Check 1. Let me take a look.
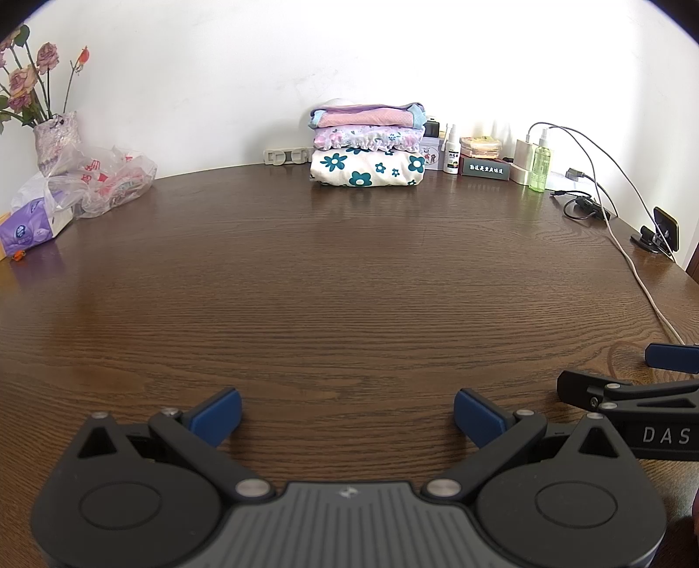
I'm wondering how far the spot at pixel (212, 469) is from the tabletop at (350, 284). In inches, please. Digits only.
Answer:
7.5
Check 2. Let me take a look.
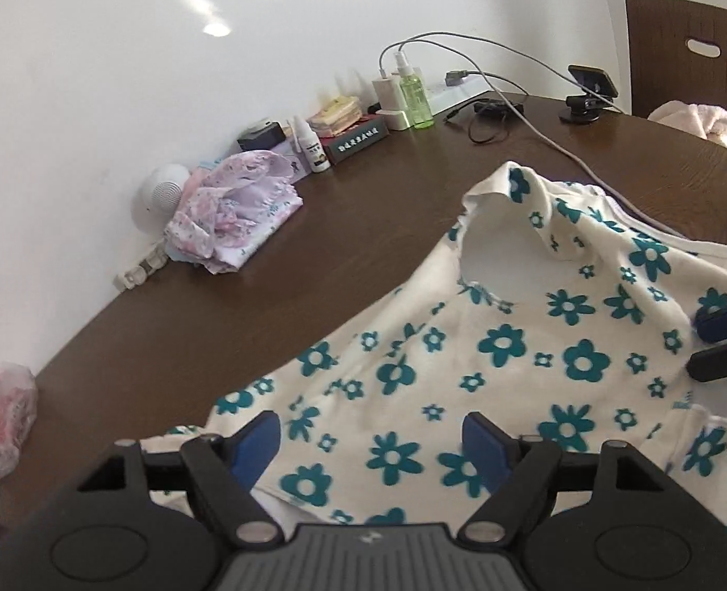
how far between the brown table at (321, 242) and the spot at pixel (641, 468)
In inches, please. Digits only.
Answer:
14.5
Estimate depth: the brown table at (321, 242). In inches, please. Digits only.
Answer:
15.9
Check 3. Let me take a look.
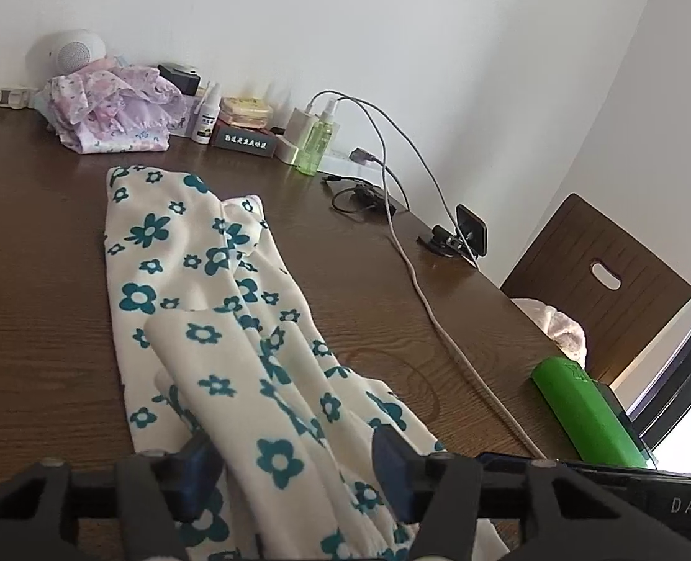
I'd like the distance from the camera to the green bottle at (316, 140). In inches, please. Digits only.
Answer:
28.2
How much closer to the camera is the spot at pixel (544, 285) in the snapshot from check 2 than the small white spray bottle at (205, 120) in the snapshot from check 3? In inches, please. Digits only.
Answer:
15.7
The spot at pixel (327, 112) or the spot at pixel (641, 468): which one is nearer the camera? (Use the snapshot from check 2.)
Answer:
spot at pixel (641, 468)
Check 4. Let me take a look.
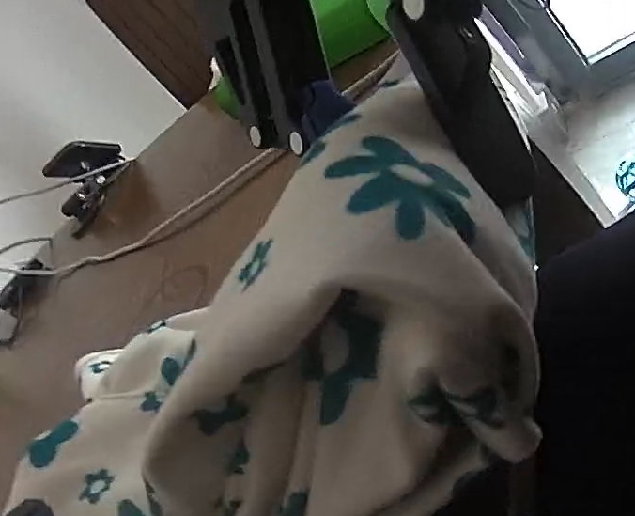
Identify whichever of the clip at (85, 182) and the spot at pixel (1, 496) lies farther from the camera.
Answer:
clip at (85, 182)
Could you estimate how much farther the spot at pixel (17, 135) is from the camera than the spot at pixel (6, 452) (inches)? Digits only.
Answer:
26.8
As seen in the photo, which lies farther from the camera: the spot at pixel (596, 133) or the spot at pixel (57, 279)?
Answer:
spot at pixel (596, 133)
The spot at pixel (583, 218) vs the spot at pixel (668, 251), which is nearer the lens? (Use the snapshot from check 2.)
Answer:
spot at pixel (668, 251)
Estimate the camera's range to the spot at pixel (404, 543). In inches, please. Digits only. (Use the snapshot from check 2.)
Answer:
2.1
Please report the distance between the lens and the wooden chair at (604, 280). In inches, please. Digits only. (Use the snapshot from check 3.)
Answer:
36.4
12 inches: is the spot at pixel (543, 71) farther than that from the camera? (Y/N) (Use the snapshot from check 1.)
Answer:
Y.
